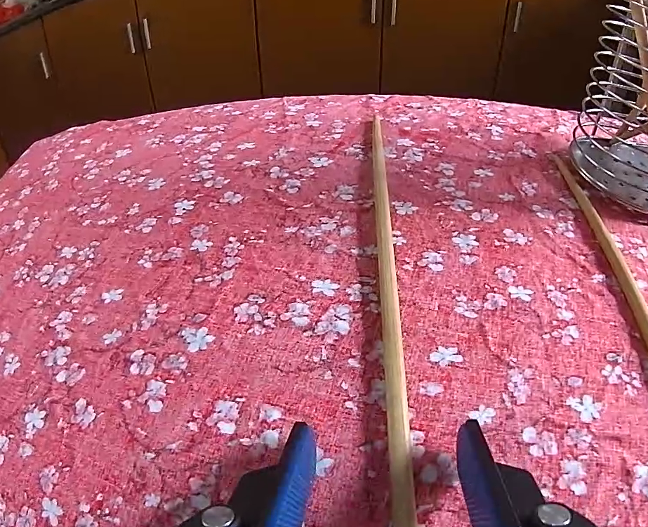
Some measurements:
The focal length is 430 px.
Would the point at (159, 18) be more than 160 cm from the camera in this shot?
No

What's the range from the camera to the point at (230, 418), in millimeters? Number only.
132

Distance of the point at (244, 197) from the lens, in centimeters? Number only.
22.4

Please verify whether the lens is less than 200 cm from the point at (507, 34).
Yes

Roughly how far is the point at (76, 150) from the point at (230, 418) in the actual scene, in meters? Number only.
0.268

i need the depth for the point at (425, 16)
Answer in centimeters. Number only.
113.6

